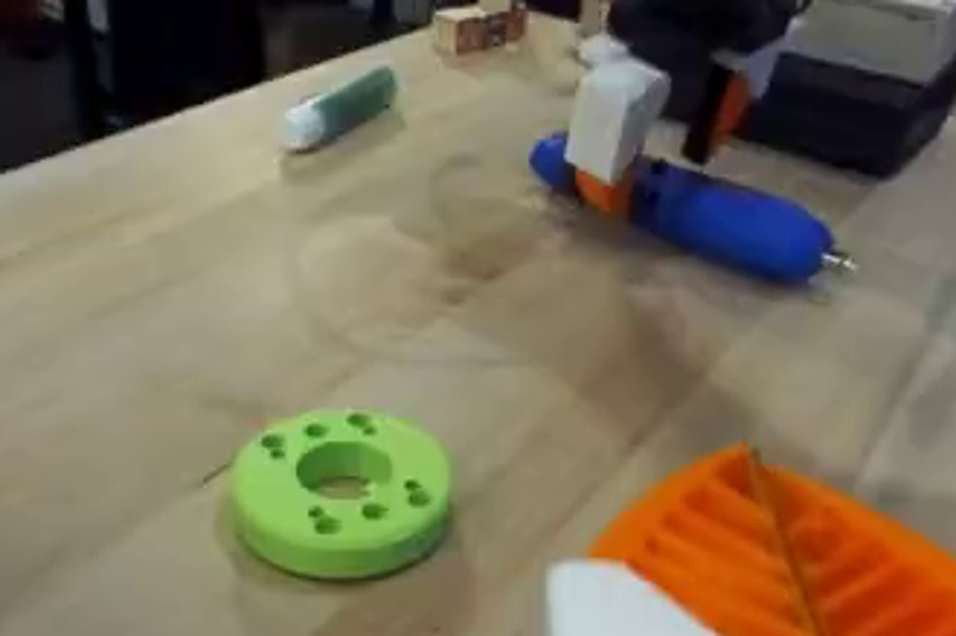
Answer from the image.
[request] Do you know how wide the green disc at pixel (341, 471) is?
a) 4.3 centimetres
b) 8.2 centimetres
[reply] b
[request] I'm trying to tell which is farther from the camera, the marker at pixel (341, 108) or the green disc at pixel (341, 471).
a) the green disc
b) the marker
[reply] b
